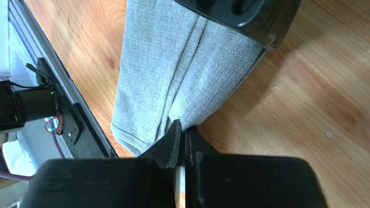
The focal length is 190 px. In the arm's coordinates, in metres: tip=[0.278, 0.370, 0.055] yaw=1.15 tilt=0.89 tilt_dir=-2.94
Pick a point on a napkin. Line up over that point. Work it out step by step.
Napkin: at (173, 65)
Going straight down, the gripper lands at: (206, 114)
Offset right in the image ≈ -0.030 m
Offset up in the image ≈ 0.048 m
Image right, in the arm's axes = (cos(yaw), sin(yaw)) = (cos(1.15), sin(1.15)) = (0.408, 0.913)
Image up, in the arm's axes = (-sin(yaw), cos(yaw)) = (-0.913, 0.408)
Move = offset right × image right + offset up × image up = -0.030 × (0.408, 0.913) + 0.048 × (-0.913, 0.408) = (-0.056, -0.008) m
Goal = tip + move = (0.278, 0.370) + (-0.056, -0.008) = (0.222, 0.362) m
Distance to move = √((-0.056)² + (-0.008)²) = 0.057 m
Already lined up (within 0.02 m)? 0.057 ≥ 0.02, so no
